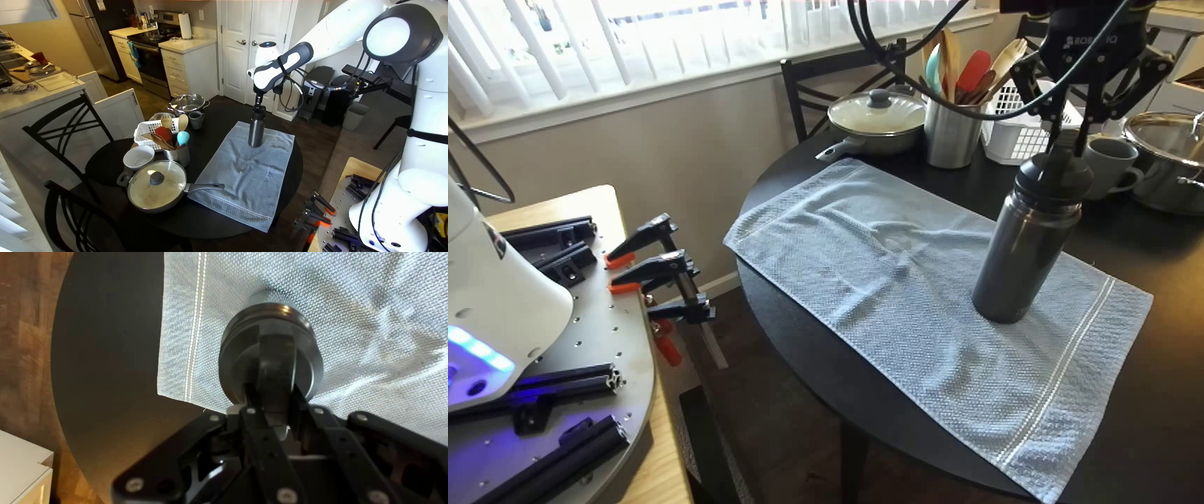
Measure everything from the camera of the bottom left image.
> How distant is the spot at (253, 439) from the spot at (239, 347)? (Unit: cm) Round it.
The distance is about 9 centimetres.
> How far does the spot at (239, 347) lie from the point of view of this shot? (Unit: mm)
I'd say 176 millimetres.
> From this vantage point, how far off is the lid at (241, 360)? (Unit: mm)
Around 174 millimetres.
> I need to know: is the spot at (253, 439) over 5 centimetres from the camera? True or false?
True.
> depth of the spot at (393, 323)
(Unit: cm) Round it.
It's about 38 centimetres away.
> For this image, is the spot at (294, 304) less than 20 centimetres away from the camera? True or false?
False.
